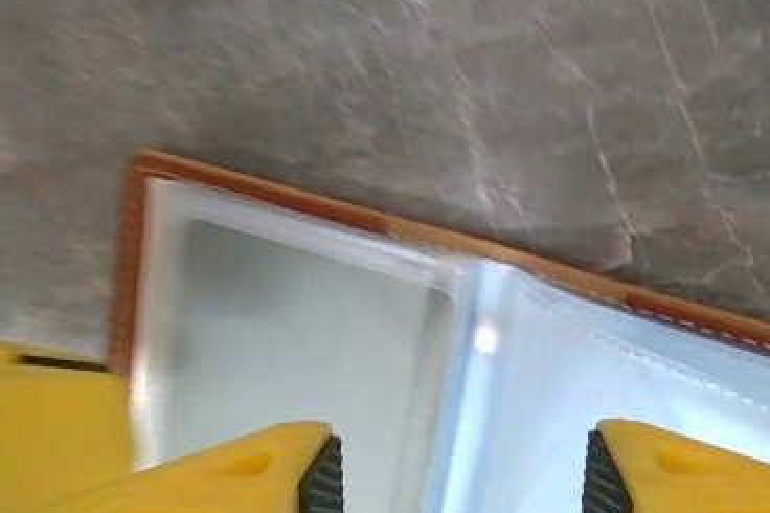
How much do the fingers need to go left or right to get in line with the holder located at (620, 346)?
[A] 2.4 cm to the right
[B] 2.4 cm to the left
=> [A]
